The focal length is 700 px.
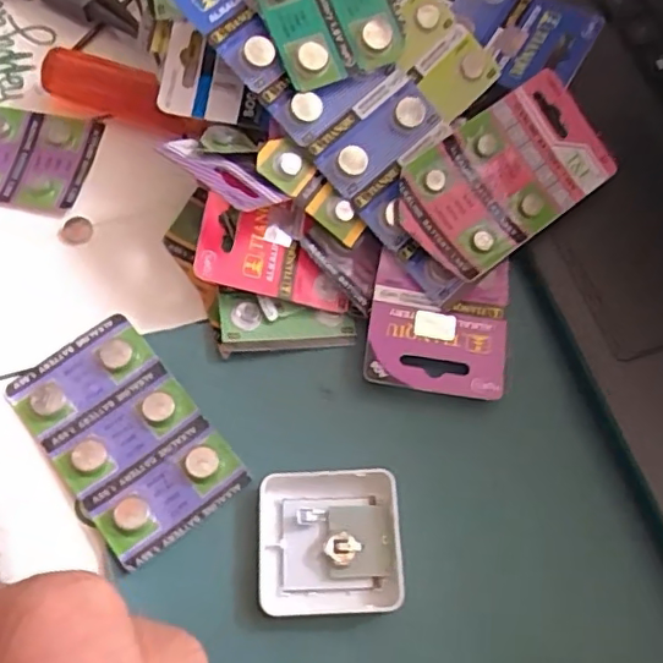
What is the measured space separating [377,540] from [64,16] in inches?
10.96

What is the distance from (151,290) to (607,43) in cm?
22.0

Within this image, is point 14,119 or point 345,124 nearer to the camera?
point 345,124

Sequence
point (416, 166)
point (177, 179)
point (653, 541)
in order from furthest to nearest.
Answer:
point (177, 179) > point (416, 166) > point (653, 541)

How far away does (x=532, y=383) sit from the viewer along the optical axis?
255 millimetres

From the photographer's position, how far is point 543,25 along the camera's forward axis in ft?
0.966

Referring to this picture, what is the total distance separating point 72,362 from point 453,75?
182mm

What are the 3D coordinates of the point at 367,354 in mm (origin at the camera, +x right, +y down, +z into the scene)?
(13, 8, 257)

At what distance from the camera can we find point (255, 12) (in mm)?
258

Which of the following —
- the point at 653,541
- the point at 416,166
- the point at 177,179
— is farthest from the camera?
the point at 177,179

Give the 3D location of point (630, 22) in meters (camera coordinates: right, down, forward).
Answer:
(0.131, -0.136, 0.309)

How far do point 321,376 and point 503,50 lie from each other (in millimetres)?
153

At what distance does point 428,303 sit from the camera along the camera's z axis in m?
0.266

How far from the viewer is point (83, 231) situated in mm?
287

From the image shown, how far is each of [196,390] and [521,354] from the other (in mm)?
120

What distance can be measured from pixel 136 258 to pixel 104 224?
0.021 meters

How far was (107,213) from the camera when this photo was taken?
290 mm

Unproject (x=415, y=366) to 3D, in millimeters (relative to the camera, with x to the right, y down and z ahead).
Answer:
(31, 13, 258)

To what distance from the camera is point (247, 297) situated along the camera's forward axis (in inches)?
10.39

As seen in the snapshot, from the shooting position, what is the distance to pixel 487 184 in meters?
0.264

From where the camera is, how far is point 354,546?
0.749 feet

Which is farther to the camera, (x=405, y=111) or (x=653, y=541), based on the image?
(x=405, y=111)

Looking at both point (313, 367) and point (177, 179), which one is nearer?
point (313, 367)
